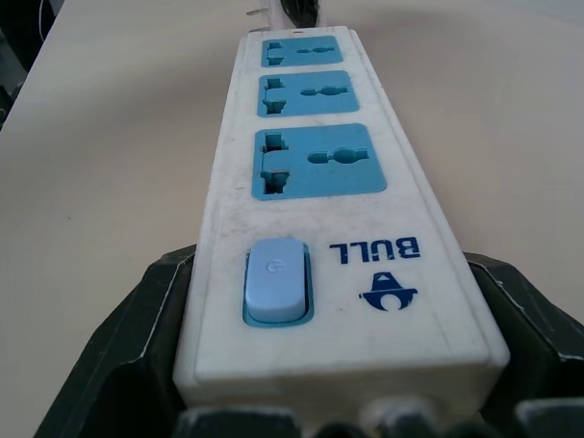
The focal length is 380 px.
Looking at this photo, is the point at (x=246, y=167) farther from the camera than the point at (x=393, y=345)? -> yes
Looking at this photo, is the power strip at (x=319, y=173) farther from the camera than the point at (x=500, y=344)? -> yes
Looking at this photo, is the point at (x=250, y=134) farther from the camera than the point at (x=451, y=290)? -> yes
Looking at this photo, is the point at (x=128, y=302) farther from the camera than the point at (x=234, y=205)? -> no
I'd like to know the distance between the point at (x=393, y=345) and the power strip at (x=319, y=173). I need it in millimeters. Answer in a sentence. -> It's about 47 mm.
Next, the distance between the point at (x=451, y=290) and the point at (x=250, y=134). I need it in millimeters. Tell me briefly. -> Straight line: 70 mm.
